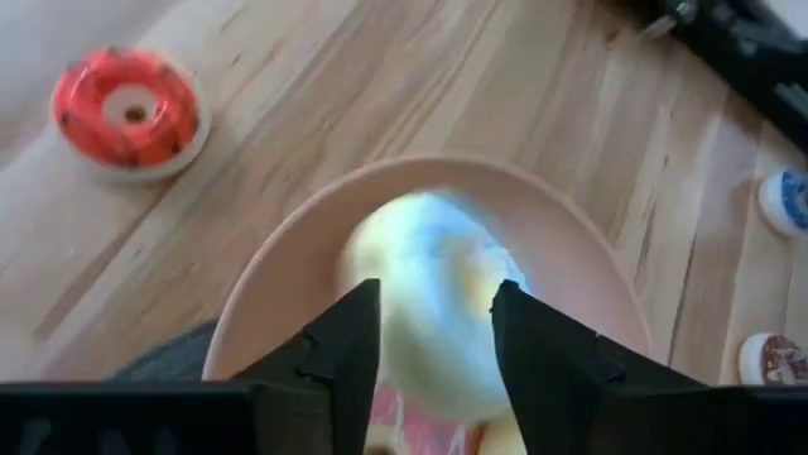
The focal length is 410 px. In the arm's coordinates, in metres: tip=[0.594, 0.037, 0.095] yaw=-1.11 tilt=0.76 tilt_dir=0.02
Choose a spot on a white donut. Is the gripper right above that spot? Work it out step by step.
White donut: pixel (434, 291)
Spot straight below the gripper: (414, 312)
Gap right in the picture ≈ 0.007 m
Gap up in the picture ≈ 0.007 m
Picture right, in the arm's axes = (cos(yaw), sin(yaw)) = (cos(-1.11), sin(-1.11)) = (0.445, -0.896)
Picture up, in the arm's axes = (-sin(yaw), cos(yaw)) = (0.896, 0.445)
Move = gap right · picture right + gap up · picture up = 0.007 · (0.445, -0.896) + 0.007 · (0.896, 0.445) = (0.009, -0.003) m
Target = tip + move = (0.594, 0.037) + (0.009, -0.003) = (0.603, 0.034) m
Distance to move = √(0.009² + (-0.003)²) = 0.009 m
Lined up (within 0.02 m)? 0.009 < 0.02, so yes
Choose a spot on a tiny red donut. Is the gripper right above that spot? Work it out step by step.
Tiny red donut: pixel (126, 108)
Spot straight below the gripper: (414, 312)
Gap right in the picture ≈ -0.097 m
Gap up in the picture ≈ 0.070 m
Picture right, in the arm's axes = (cos(yaw), sin(yaw)) = (cos(-1.11), sin(-1.11)) = (0.445, -0.896)
Picture up, in the arm's axes = (-sin(yaw), cos(yaw)) = (0.896, 0.445)
Move = gap right · picture right + gap up · picture up = -0.097 · (0.445, -0.896) + 0.070 · (0.896, 0.445) = (0.020, 0.118) m
Target = tip + move = (0.594, 0.037) + (0.020, 0.118) = (0.614, 0.155) m
Distance to move = √(0.020² + 0.118²) = 0.120 m
Lined up (within 0.02 m)? 0.120 ≥ 0.02, so no
